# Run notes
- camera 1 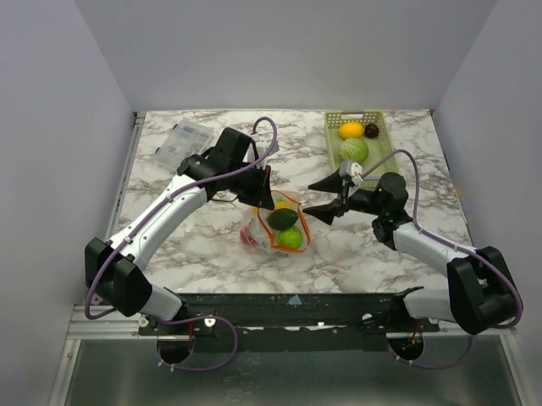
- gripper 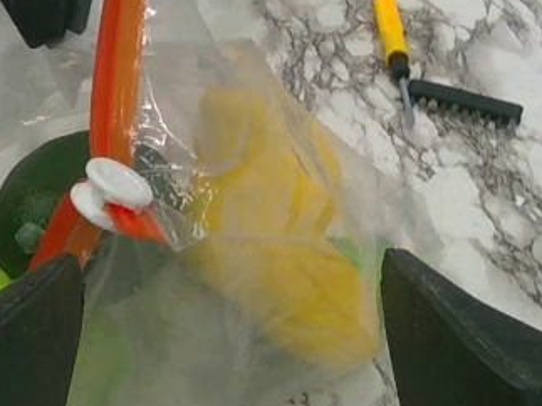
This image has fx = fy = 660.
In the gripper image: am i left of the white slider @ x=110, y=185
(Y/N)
N.
